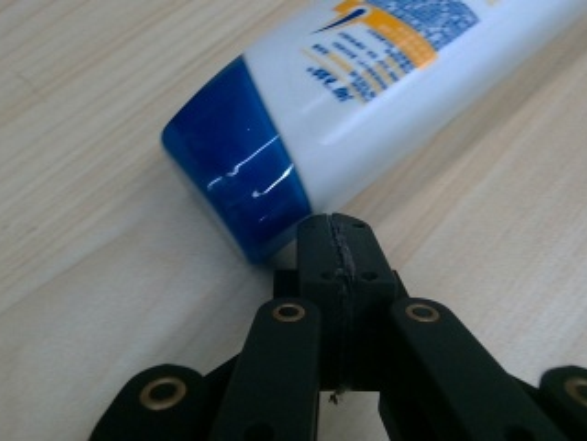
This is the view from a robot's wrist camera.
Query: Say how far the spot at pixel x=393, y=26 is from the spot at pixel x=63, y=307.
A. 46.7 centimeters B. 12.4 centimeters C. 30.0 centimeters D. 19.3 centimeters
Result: B
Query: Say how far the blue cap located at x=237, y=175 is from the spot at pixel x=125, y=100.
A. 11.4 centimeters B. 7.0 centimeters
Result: B
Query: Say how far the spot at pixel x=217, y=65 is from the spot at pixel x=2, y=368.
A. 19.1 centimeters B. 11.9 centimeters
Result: B
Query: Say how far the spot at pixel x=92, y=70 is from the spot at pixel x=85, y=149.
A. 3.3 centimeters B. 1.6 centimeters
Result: A
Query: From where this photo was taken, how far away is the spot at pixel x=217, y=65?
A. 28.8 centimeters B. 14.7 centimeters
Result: B
